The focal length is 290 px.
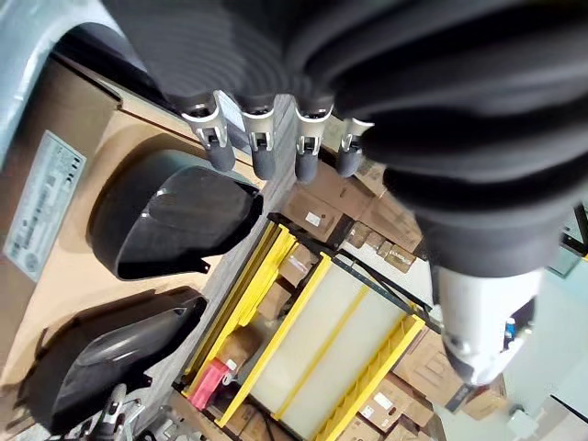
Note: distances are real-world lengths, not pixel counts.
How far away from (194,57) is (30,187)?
0.275 m

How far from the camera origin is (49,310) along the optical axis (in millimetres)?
303

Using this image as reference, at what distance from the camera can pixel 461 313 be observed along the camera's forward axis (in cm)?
11.1

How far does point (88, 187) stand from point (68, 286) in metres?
0.118

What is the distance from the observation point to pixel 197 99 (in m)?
0.105

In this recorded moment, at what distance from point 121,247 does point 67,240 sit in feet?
0.177

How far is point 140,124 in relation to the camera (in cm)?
26.2

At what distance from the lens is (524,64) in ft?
0.158

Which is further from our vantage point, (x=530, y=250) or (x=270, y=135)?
(x=270, y=135)

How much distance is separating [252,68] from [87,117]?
23.1 centimetres

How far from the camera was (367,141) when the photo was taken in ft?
0.264

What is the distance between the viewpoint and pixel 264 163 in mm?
176

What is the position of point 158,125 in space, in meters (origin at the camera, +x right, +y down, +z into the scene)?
(-0.136, -0.107, 0.278)

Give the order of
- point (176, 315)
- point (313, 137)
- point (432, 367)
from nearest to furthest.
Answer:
point (313, 137)
point (176, 315)
point (432, 367)

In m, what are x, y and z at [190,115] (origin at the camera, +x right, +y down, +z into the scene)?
(-0.046, -0.051, 0.122)

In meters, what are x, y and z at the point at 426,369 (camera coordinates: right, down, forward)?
(0.867, 0.909, 1.966)

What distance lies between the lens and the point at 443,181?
0.074 m

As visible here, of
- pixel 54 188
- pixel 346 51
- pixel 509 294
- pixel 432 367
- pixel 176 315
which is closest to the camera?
pixel 346 51

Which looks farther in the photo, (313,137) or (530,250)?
(313,137)

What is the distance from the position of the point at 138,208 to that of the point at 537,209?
287mm

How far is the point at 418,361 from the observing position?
1976mm

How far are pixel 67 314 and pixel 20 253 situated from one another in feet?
0.302
